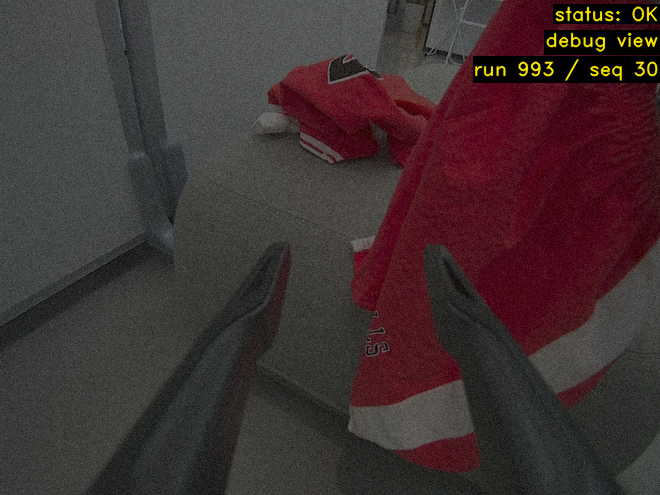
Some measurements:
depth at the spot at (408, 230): 21.6 cm.
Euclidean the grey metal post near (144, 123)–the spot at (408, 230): 59.8 cm.
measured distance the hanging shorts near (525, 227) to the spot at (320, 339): 24.8 cm.
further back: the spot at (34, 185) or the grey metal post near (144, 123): The grey metal post near (144, 123).
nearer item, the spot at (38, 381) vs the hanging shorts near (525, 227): The hanging shorts near (525, 227).
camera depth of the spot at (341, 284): 32.9 cm.
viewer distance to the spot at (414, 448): 26.3 cm.
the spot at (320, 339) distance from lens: 36.5 cm.
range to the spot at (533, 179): 17.4 cm.
